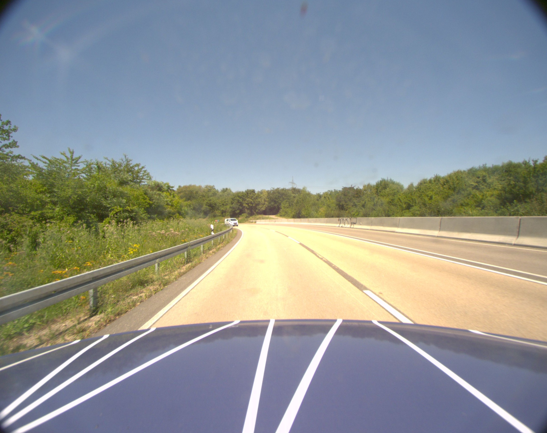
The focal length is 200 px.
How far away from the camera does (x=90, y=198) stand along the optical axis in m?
13.2

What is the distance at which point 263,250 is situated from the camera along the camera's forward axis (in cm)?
1012

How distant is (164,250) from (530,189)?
34.8 meters

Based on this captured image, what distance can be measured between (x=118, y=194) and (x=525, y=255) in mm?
21448

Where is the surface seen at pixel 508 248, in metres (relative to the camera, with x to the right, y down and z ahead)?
(9.62, 1.30, 8.10)

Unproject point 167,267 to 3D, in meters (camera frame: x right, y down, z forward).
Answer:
(-3.63, 1.76, 6.79)

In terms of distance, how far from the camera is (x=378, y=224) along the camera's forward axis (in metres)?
17.5

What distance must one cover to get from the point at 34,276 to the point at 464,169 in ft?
212

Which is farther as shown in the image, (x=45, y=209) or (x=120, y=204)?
(x=120, y=204)

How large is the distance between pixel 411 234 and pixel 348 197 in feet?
121

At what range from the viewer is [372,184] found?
59.5 meters

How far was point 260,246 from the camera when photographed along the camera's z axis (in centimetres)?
1172

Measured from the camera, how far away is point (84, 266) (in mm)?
6158

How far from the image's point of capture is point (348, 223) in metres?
22.9

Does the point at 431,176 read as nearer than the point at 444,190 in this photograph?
No

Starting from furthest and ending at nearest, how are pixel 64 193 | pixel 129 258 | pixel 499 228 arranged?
pixel 64 193 → pixel 499 228 → pixel 129 258

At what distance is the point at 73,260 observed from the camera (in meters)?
6.25

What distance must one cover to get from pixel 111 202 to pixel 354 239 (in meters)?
16.5

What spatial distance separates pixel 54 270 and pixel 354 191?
52.3 meters

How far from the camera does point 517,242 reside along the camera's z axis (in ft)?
26.1

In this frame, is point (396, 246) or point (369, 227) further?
point (369, 227)

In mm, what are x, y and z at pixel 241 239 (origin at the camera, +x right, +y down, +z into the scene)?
(-2531, 1890, 16074)

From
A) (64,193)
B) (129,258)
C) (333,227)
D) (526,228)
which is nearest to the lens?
(129,258)
